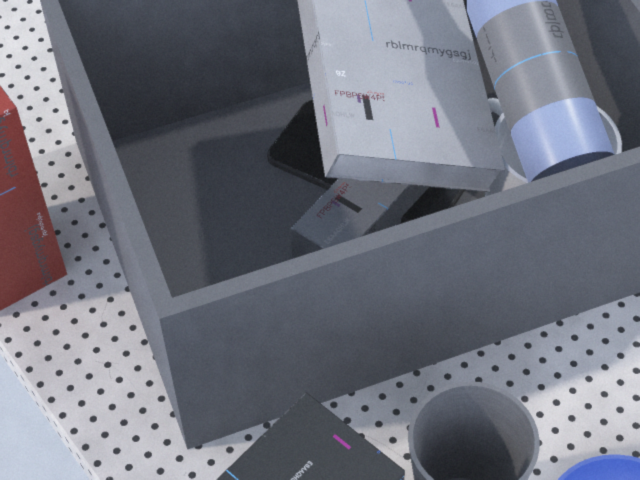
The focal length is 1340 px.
- pixel [315, 160] depth estimate: 1070 millimeters
- closer: pixel [602, 52] or pixel [636, 186]: Pixel [636, 186]
- pixel [421, 10] camera depth: 998 millimeters
- distance camera to pixel [55, 80]: 1141 millimeters
- Euclidean pixel [315, 160]–pixel [636, 186]: 285 millimeters
- range to pixel [171, 401]: 938 millimeters
